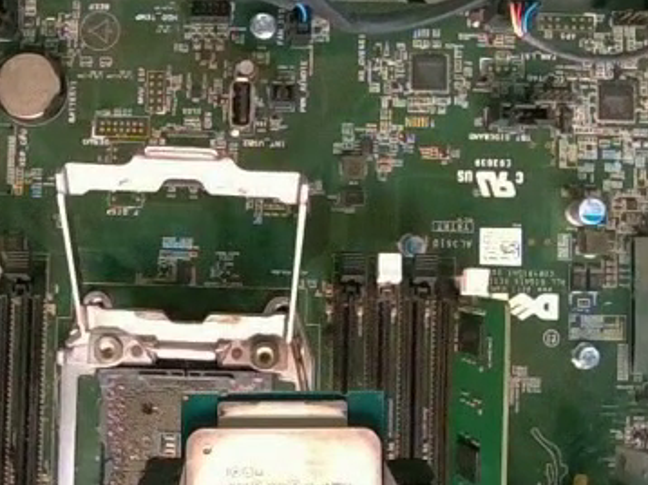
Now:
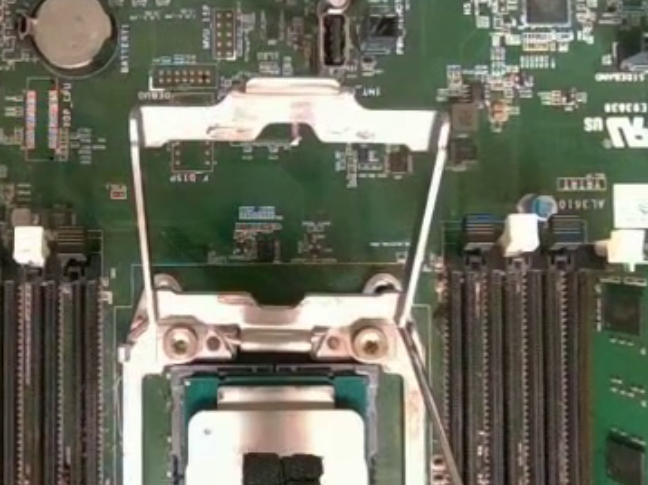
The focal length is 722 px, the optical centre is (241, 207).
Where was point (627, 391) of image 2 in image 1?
[470, 402]
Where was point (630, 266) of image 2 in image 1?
[475, 299]
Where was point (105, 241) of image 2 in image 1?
[51, 262]
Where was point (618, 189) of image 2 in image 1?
[483, 231]
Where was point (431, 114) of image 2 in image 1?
[297, 176]
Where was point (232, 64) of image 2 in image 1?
[162, 117]
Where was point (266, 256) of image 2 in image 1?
[184, 279]
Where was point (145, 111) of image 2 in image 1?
[69, 167]
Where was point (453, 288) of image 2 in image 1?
[338, 311]
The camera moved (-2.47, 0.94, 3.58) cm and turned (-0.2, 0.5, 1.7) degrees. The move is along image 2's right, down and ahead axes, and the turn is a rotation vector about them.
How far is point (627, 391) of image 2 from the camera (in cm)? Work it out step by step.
In image 1: (470, 402)
Lens distortion: small
Without the rotation = (470, 402) rotated by (0.2, -0.5, -1.7) degrees = (468, 392)
Shift in x = 468 − 627 = -159 px
Pixels from centre = 468 − 241 = 227 px
Depth = (focal length × move right − pixels from centre × move ahead) / shift = (722 × (-2.47) − 227 × 3.58) / (-159) = (-1783.34 − 812.66) / (-159) = -2596 / (-159) = 16.3 cm
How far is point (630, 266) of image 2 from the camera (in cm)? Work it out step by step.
In image 1: (475, 299)
Lens distortion: small
Without the rotation = (475, 299) rotated by (0.2, -0.5, -1.7) degrees = (471, 289)
Shift in x = 471 − 630 = -159 px
Pixels from centre = 471 − 241 = 230 px
Depth = (focal length × move right − pixels from centre × move ahead) / shift = (722 × (-2.47) − 230 × 3.58) / (-159) = (-1783.34 − 823.4) / (-159) = -2606.74 / (-159) = 16.4 cm
